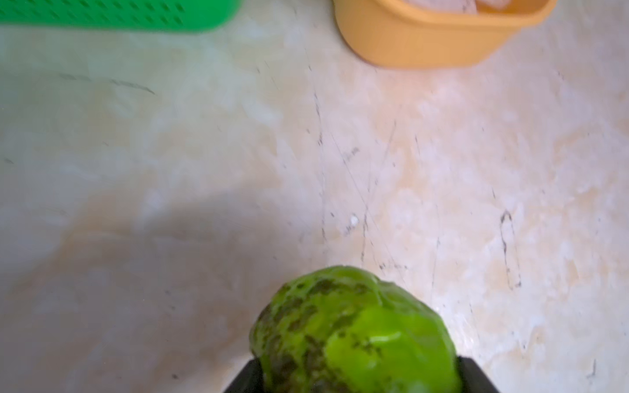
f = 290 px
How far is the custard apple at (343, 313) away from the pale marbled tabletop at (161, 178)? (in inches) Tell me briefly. That's roughly 6.1 inches.
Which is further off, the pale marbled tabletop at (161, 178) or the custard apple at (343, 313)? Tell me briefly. That would be the pale marbled tabletop.
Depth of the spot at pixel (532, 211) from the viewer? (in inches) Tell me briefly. I'd estimate 8.8 inches.
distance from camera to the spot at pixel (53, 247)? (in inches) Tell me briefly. It's roughly 6.9 inches from the lens.
